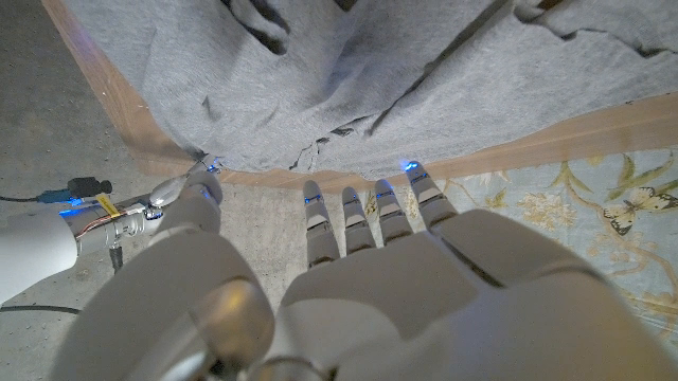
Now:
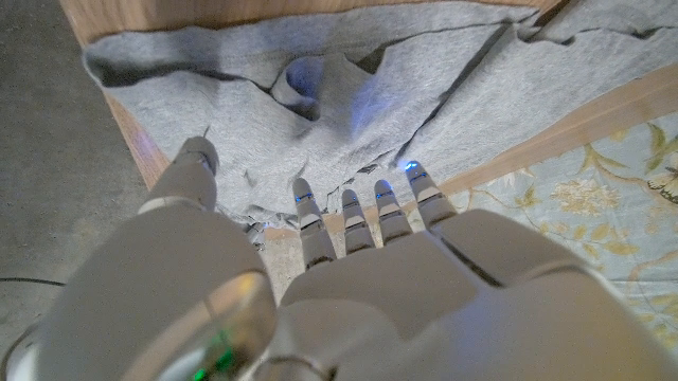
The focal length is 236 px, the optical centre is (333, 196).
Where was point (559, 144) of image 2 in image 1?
[540, 155]
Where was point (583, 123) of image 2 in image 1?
[566, 138]
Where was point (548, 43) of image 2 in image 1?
[545, 31]
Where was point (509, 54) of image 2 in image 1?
[500, 32]
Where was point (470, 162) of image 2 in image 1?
[450, 151]
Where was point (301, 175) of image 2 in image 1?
[271, 120]
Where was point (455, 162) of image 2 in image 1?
[435, 147]
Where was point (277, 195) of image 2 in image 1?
[244, 136]
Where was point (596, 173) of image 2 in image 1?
[564, 191]
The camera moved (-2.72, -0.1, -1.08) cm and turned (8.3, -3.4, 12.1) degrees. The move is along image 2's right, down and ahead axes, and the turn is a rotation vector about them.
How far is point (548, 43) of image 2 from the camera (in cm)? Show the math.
In image 1: (545, 31)
Lens distortion: small, but non-square pixels can throw off triangulation
Estimated depth ≈ 15.4 cm
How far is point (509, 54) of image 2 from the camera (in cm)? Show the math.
In image 1: (500, 32)
Lens distortion: small, but non-square pixels can throw off triangulation
Estimated depth ≈ 15.6 cm
